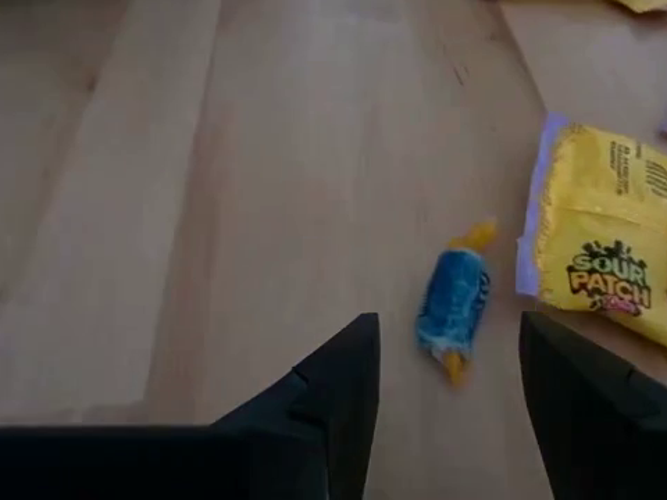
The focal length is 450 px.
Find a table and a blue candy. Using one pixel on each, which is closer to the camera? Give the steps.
Table: pixel (157, 209), depth ≈ 15.3 cm
Blue candy: pixel (455, 302), depth ≈ 12.0 cm
Comparison: 12.0 < 15.3
Answer: blue candy
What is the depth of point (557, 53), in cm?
20.2
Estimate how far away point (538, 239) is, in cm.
13.0
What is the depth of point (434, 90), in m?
0.19
